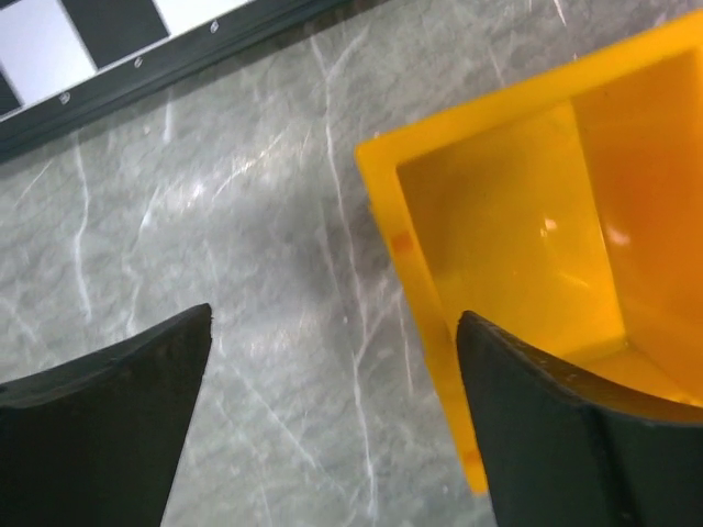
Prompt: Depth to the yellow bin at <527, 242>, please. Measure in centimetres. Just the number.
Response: 22.2

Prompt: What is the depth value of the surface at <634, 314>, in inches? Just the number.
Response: 8.8

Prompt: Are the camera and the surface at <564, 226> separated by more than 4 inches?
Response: Yes.

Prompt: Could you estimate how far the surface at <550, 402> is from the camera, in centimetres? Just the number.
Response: 7.8

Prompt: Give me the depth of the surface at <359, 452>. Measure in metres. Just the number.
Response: 0.252

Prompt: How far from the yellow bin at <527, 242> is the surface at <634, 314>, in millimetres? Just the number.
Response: 69

